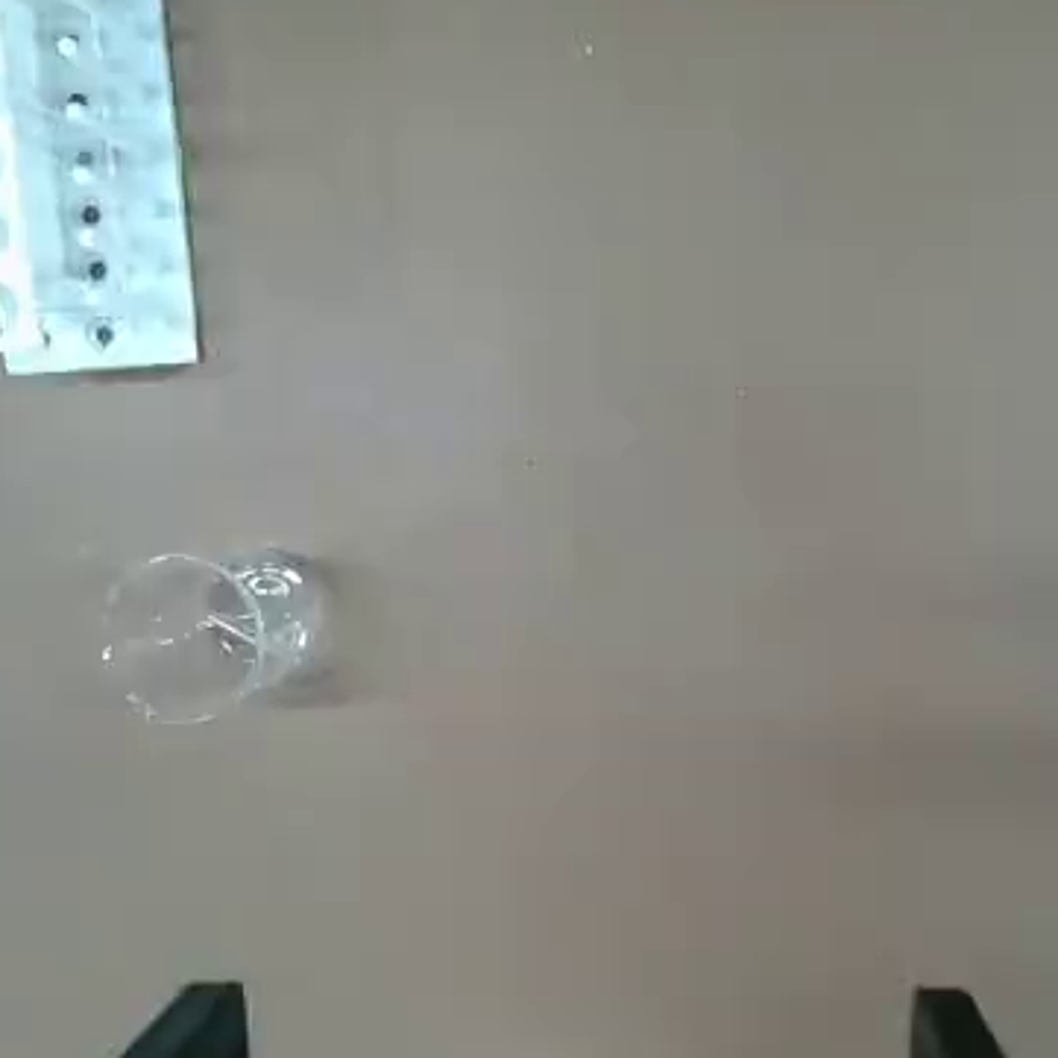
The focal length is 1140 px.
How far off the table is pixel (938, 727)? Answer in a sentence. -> Pixel (938, 727) is 0.0 cm above the table.
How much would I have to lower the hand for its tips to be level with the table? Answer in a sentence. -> The fingertips are 45.2 cm off the table.
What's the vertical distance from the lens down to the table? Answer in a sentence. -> The lens's height over the table is 59.9 cm.
